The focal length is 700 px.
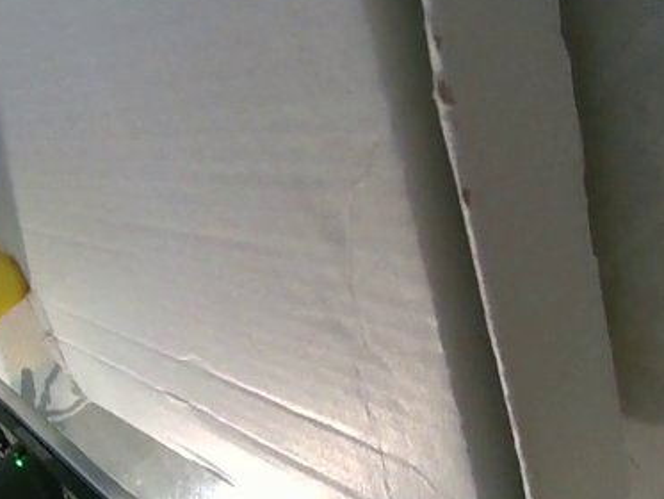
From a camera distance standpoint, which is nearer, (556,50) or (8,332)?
(556,50)

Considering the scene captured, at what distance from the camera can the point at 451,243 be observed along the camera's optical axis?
9.5 centimetres

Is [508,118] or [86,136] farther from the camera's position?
[86,136]

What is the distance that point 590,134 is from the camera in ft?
0.344

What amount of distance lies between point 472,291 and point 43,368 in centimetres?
33.6

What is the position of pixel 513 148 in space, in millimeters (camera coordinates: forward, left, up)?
(90, -23, 13)

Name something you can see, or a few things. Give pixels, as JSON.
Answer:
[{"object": "paper box", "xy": [207, 195]}]

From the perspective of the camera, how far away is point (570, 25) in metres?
0.100

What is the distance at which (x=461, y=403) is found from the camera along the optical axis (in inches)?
4.03

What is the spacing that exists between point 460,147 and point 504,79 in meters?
0.011

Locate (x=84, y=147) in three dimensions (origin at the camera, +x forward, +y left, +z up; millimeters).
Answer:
(164, 58, 24)

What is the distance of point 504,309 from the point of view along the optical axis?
92 millimetres

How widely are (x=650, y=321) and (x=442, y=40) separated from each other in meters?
0.059

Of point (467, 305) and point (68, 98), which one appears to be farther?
point (68, 98)

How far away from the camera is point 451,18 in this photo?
0.270 feet

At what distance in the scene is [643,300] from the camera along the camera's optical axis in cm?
11.0

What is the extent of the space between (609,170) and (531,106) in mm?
21

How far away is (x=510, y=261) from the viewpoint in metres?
0.092
